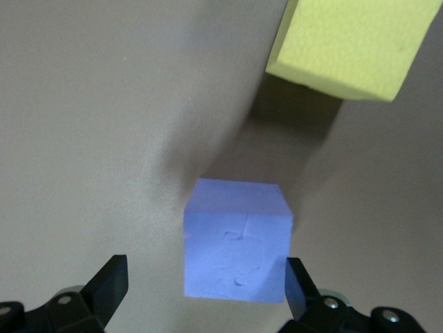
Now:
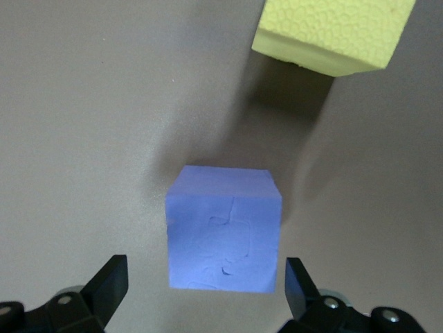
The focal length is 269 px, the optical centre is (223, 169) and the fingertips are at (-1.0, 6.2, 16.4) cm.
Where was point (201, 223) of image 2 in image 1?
[216, 237]
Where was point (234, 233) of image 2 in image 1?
[247, 247]
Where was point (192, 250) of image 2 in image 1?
[207, 262]
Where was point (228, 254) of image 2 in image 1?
[240, 266]
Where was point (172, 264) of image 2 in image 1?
[187, 275]
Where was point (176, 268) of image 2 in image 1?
[192, 278]
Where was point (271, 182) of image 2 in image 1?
[281, 197]
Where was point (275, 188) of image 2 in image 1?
[286, 204]
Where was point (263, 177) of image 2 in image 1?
[273, 192]
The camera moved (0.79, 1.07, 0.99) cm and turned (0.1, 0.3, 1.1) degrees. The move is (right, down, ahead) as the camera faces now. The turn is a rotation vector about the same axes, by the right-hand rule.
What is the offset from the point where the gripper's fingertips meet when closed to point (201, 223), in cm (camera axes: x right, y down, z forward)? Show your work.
Same point in image 1: (216, 237)
Lens distortion: small
Corrected for the turn = (216, 237) rotated by (-0.1, -0.3, -1.1) degrees = (216, 238)
Shift in x = 216 - 201 = 15 px
Pixels from centre = 216 - 223 = -7 px
Depth = (focal length * move right - pixels from centre * move ahead) / shift = (269 * 0.79 - (-7) * 0.99) / 15 = (212.51 - (-6.93)) / 15 = 219.44 / 15 = 14.6 cm
Right of the camera = (x - centre x) * depth / focal length = (201 - 223) * 14.6 / 269 = -1.2 cm
Down from the camera = (y - centre y) * depth / focal length = (223 - 169) * 14.6 / 269 = 2.9 cm
Offset = (right, down, depth) - fingertips = (-1.2, 2.9, 14.6) - (-1.0, 6.2, 16.4) = (-0.2, -3.3, -1.8) cm
Between the fingers? no
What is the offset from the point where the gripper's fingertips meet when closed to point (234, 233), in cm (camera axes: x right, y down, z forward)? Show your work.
Same point in image 1: (247, 247)
Lens distortion: small
Corrected for the turn = (247, 247) rotated by (-0.1, -0.3, -1.1) degrees = (247, 247)
Shift in y = 247 - 233 = 14 px
Pixels from centre = 247 - 169 = 78 px
Depth = (focal length * move down - pixels from centre * move ahead) / shift = (269 * 1.07 - 78 * 0.99) / 14 = (287.83 - 77.22) / 14 = 210.61 / 14 = 15.0 cm
Right of the camera = (x - centre x) * depth / focal length = (234 - 223) * 15.0 / 269 = 0.6 cm
Down from the camera = (y - centre y) * depth / focal length = (233 - 169) * 15.0 / 269 = 3.6 cm
Offset = (right, down, depth) - fingertips = (0.6, 3.6, 15.0) - (-1.0, 6.2, 16.4) = (1.6, -2.6, -1.4) cm
Between the fingers? no
